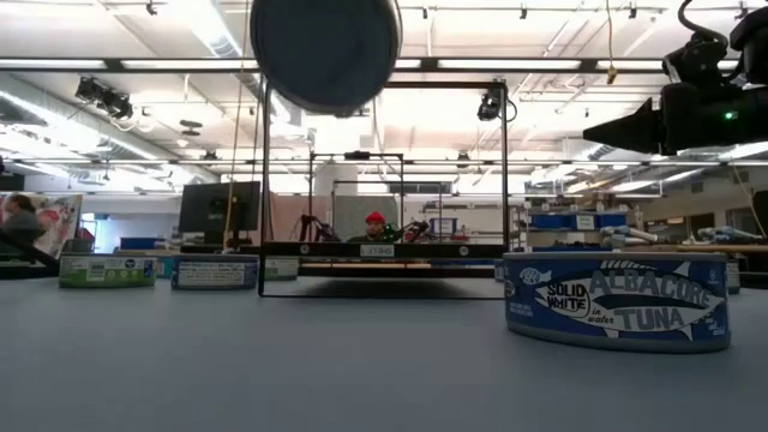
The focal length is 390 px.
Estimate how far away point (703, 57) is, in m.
0.393
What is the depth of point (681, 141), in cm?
36.8
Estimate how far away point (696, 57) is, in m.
0.396
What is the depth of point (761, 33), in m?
0.398
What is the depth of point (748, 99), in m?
0.393
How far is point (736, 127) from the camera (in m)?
0.399
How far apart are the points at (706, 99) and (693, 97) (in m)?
0.078
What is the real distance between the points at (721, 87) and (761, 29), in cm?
6.9
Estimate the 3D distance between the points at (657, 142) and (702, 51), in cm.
9.5
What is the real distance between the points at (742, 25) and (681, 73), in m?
0.085
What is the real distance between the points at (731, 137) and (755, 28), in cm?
11.5
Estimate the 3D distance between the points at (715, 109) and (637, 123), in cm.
6.8
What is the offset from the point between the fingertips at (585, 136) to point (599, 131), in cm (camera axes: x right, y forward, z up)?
0.8, -1.8, 0.2
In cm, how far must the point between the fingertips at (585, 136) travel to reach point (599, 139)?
2.1
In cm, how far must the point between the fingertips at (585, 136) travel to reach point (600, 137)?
2.1
